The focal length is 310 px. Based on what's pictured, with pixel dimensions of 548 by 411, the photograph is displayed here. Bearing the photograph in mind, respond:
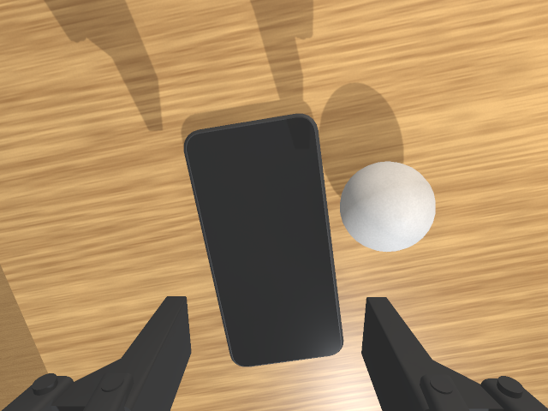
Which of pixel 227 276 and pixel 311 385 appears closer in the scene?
pixel 227 276

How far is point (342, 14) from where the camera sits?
5.80 inches

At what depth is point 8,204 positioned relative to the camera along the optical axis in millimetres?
169

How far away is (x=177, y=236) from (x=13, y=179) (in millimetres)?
92

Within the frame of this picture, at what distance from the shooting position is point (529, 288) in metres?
0.182

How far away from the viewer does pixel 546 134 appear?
16.1cm

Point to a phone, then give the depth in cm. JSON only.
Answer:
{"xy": [267, 237], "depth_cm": 16.6}

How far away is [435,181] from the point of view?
16.7 centimetres

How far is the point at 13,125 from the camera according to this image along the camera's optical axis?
15.9 centimetres

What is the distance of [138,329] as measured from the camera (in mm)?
189

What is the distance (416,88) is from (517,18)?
5.5 cm

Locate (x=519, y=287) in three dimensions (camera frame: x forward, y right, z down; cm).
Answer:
(18.2, 14.5, 4.8)

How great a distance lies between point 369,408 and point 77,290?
0.199 metres

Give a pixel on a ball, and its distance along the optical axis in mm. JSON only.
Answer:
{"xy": [387, 206], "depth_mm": 128}

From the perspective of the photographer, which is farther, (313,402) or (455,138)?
(313,402)

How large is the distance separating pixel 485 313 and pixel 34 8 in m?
0.291

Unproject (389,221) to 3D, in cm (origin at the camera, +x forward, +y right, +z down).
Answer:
(12.8, 4.8, 0.7)

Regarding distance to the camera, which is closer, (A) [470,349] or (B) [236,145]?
(B) [236,145]

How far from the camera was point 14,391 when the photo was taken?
125.6 centimetres
